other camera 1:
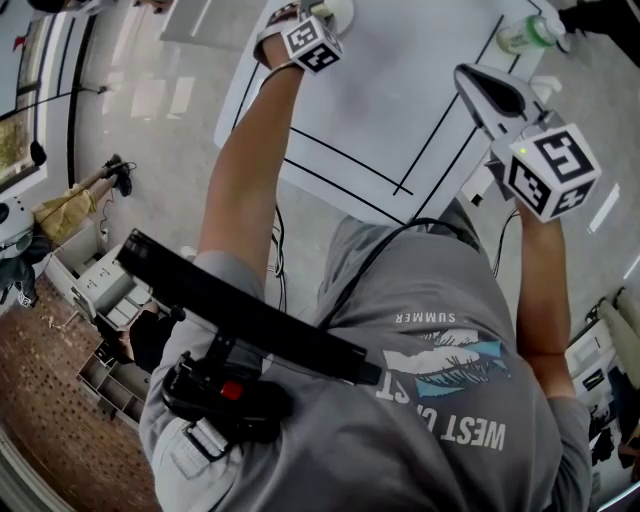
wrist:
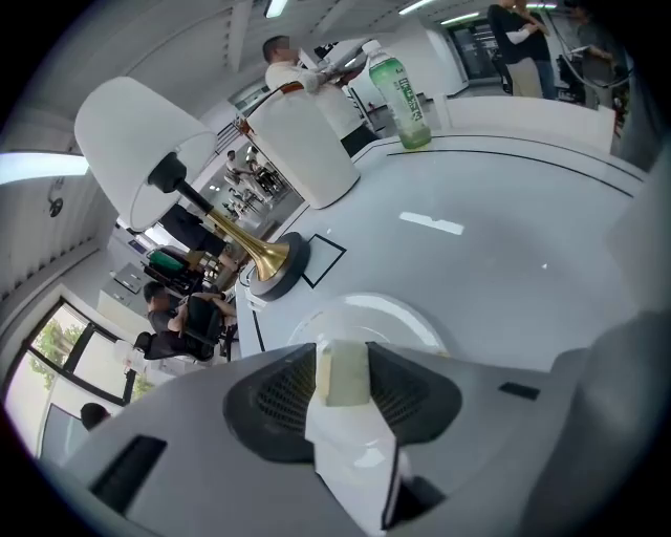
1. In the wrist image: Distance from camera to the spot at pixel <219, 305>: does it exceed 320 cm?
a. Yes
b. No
b. No
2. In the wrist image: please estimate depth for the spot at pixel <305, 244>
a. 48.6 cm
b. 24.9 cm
b. 24.9 cm
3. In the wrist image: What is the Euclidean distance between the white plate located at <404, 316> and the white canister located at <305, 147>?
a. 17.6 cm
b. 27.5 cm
b. 27.5 cm
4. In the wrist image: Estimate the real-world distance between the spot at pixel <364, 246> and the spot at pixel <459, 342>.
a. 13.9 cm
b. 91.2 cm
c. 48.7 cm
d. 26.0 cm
a. 13.9 cm
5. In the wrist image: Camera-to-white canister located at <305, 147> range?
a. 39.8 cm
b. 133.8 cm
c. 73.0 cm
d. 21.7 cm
d. 21.7 cm
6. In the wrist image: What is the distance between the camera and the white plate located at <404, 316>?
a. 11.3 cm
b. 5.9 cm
a. 11.3 cm
